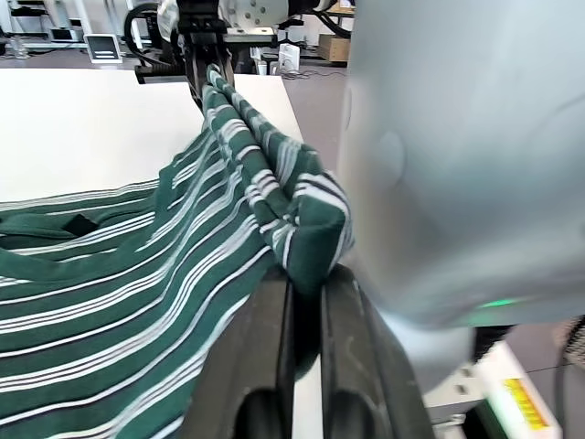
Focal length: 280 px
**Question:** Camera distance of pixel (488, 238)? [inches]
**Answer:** Roughly 4.4in

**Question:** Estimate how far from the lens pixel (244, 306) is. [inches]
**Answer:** Roughly 2.6in

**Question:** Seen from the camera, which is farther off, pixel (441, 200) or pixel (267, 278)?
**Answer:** Pixel (441, 200)

